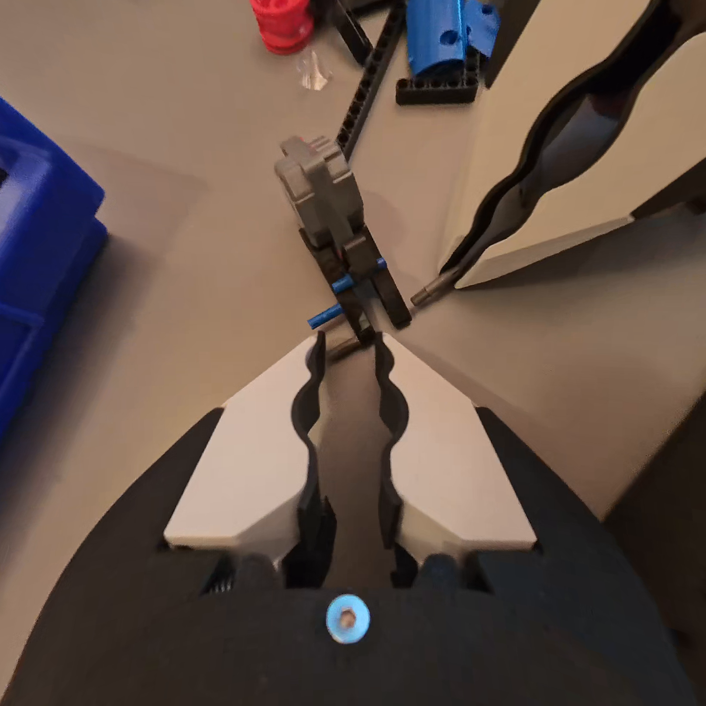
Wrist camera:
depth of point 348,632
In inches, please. 2.0 inches.
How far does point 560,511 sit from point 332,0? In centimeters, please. 24.4 centimeters.
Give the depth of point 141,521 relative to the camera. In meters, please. 0.064 meters.
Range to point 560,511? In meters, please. 0.066 meters.
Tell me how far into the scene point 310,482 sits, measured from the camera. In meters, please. 0.072 meters.
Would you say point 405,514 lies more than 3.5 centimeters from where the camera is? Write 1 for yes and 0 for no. 1
